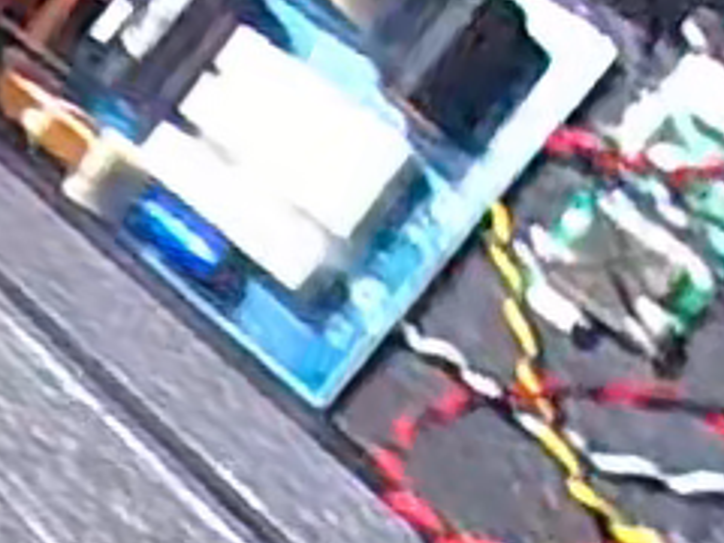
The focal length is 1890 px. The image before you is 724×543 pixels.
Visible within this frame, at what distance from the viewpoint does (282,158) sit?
492mm

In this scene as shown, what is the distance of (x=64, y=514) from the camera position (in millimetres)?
334

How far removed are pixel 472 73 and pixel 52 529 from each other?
19.5 centimetres

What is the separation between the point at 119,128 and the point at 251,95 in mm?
39

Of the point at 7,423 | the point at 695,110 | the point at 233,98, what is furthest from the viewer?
the point at 233,98

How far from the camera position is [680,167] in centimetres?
45.2

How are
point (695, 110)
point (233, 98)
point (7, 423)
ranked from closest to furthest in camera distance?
point (7, 423)
point (695, 110)
point (233, 98)

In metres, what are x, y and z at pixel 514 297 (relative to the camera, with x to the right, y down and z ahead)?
(0.036, 0.006, 0.460)

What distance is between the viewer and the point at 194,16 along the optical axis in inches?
20.44

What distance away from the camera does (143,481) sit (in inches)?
13.13

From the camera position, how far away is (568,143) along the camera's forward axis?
1.563ft

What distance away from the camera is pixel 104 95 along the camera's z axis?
0.518 metres

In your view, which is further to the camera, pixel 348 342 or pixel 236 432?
pixel 348 342

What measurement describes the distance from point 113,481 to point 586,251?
165 millimetres

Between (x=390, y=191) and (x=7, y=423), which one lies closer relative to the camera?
(x=7, y=423)

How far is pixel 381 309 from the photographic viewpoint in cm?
48.1

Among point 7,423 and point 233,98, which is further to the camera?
point 233,98

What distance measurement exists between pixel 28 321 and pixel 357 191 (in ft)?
0.460

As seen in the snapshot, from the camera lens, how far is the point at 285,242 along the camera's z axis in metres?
0.491

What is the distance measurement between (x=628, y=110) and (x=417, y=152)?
0.172ft

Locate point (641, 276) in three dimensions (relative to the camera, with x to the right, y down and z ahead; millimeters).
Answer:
(65, 1, 455)

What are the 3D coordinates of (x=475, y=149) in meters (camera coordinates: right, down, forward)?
(0.028, -0.030, 0.477)

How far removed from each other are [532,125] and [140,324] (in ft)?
0.518
